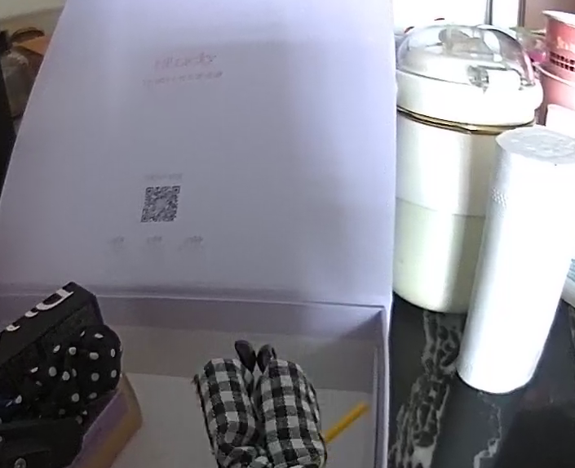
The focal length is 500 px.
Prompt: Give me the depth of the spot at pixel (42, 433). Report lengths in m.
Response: Around 0.137m.

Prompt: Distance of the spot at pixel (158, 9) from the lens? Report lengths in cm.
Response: Maybe 29.2cm.

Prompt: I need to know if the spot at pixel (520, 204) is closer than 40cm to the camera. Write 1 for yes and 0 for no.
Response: 1

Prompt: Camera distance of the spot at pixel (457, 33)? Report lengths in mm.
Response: Estimated at 248mm.

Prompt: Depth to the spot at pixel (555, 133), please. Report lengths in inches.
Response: Around 8.2in.

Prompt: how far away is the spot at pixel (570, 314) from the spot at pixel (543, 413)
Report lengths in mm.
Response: That's roughly 93mm.

